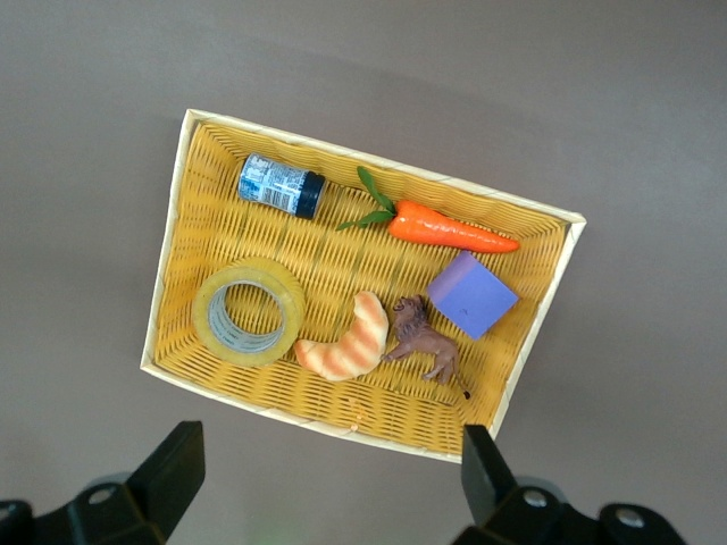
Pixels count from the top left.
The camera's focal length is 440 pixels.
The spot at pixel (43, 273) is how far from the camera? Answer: The camera is 507 mm from the spot at pixel (43, 273).
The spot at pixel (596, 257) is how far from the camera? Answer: The camera is 486 mm from the spot at pixel (596, 257).
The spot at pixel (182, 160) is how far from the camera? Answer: The camera is 408 mm from the spot at pixel (182, 160).
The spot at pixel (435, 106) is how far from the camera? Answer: The camera is 457 mm from the spot at pixel (435, 106).
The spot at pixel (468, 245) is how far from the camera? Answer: The camera is 465 mm from the spot at pixel (468, 245).
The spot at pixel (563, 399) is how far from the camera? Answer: The camera is 524 mm from the spot at pixel (563, 399).
